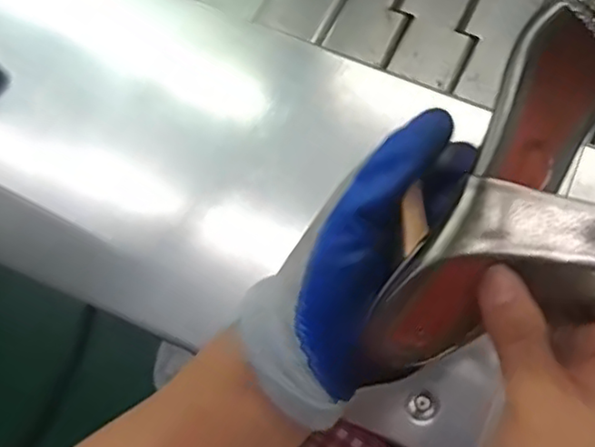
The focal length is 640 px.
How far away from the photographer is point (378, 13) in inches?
22.29

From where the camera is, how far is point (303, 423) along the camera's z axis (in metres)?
0.306

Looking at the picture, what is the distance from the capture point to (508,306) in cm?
24.6

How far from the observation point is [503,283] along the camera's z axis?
24.9 cm

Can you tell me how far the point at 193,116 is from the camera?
56.5 cm

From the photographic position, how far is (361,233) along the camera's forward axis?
0.274m

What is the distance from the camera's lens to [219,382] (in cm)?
31.9

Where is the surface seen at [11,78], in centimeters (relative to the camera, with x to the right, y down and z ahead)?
(-22.7, -12.4, 58.4)

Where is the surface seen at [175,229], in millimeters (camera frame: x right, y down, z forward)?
(-98, 1, 596)

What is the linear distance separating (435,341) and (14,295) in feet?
5.020

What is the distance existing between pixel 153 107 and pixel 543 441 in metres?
0.422

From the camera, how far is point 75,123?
55.2 centimetres

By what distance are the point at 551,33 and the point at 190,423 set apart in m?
0.237

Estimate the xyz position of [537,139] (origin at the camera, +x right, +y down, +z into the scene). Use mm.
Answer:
(94, -33, 236)

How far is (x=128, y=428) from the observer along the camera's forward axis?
347mm

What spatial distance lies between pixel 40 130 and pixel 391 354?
0.392 meters

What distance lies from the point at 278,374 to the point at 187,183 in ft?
1.044
